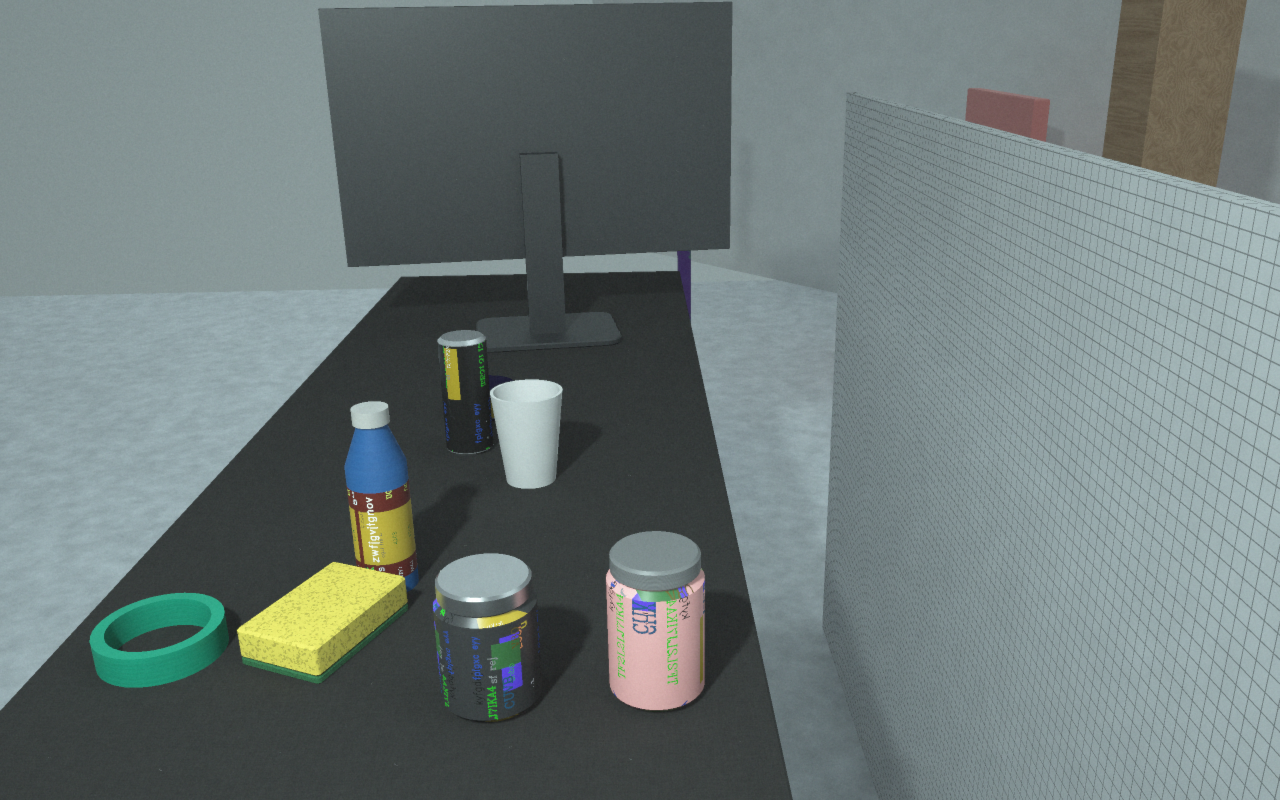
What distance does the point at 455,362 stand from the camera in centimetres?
112.7

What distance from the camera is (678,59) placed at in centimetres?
152.1

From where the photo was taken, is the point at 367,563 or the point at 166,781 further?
the point at 367,563

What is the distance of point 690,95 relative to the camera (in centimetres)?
154.1

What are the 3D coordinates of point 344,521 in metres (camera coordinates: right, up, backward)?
(-0.289, -0.119, -1.016)

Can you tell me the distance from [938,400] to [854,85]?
3.83 metres

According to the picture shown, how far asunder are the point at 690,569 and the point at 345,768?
0.26m

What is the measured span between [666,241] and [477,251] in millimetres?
290

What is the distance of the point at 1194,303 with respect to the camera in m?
0.75

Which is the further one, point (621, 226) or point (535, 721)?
point (621, 226)

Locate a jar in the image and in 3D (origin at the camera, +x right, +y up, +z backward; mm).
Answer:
[656, 620], at (11, -147, -691)

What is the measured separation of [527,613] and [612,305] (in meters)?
1.14

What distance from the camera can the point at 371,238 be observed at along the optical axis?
1.54m

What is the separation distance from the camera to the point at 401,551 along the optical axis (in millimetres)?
871

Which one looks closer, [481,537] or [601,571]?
[601,571]

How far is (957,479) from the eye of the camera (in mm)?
1323

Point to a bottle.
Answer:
(380, 496)

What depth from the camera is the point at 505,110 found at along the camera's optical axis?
1.51m

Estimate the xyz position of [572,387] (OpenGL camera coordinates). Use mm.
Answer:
(-90, 17, -1386)
